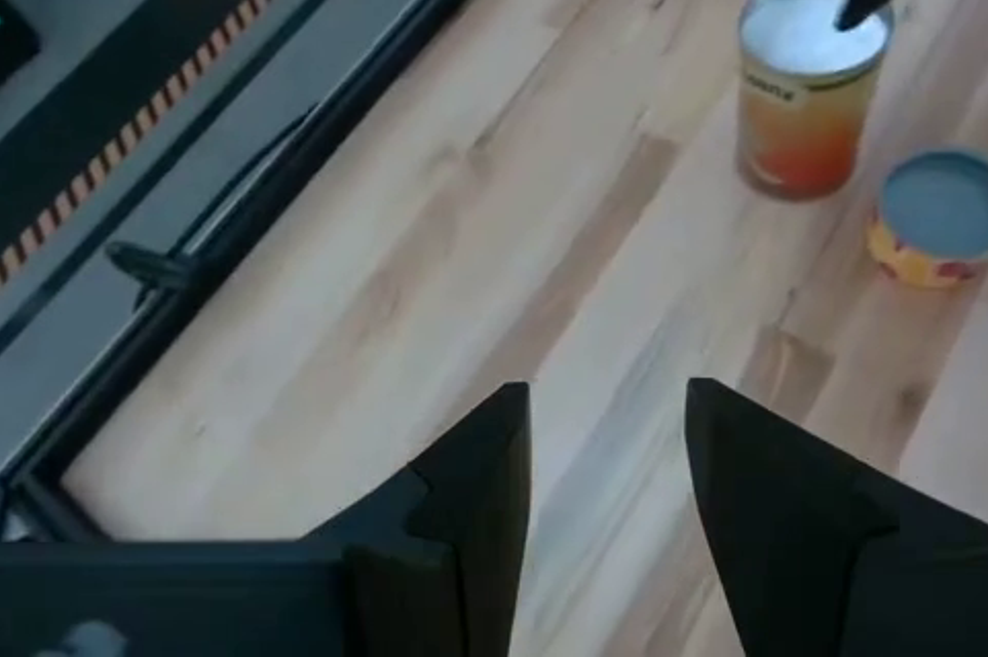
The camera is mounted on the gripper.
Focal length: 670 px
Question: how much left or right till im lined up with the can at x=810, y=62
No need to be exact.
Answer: Just about 0.11 m to the right.

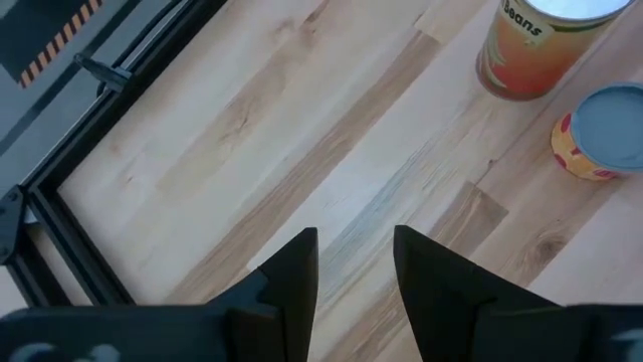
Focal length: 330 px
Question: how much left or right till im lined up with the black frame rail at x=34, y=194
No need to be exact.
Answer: Just about 0.33 m to the left.

